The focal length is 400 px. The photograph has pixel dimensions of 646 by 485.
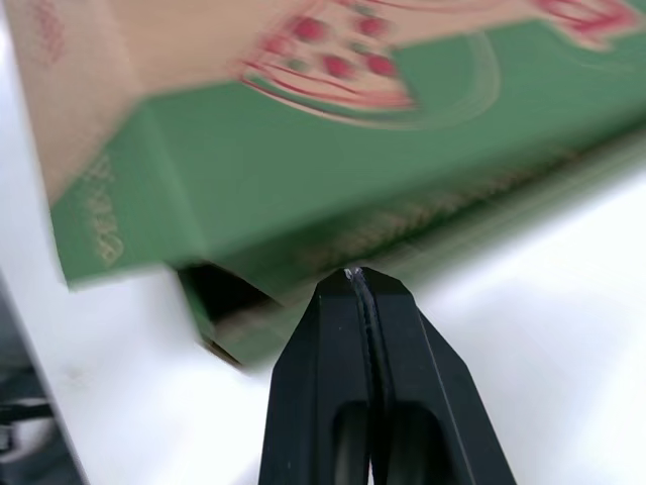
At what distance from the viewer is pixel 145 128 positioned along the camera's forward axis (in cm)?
8.7

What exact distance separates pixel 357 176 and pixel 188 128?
0.039 metres

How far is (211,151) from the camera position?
86 mm

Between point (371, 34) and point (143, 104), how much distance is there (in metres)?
0.068

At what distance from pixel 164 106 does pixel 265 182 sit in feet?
0.101

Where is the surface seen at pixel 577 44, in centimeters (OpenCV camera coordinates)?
(8.7, -6.8, 13.3)

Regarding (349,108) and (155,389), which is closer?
(349,108)

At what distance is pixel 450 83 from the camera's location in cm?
11.0

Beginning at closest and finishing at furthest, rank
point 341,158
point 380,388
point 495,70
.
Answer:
point 380,388 → point 341,158 → point 495,70

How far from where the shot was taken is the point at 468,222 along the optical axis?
0.458 ft

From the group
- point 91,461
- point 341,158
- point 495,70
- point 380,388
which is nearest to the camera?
point 380,388

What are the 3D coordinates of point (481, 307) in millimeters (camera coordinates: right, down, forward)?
(64, 26, 160)

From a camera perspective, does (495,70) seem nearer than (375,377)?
No

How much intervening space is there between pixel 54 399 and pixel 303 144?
15.2cm

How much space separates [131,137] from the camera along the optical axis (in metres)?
0.089

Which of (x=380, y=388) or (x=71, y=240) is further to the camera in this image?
(x=71, y=240)

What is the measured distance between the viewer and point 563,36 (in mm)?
135

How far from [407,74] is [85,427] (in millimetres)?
176

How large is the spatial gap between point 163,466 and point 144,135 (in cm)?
12.5

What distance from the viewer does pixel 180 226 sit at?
78 millimetres

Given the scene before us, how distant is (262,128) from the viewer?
3.56 inches

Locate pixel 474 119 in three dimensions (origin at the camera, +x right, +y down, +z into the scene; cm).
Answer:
(4.1, -3.3, 10.5)

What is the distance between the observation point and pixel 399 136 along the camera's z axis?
9.7 centimetres
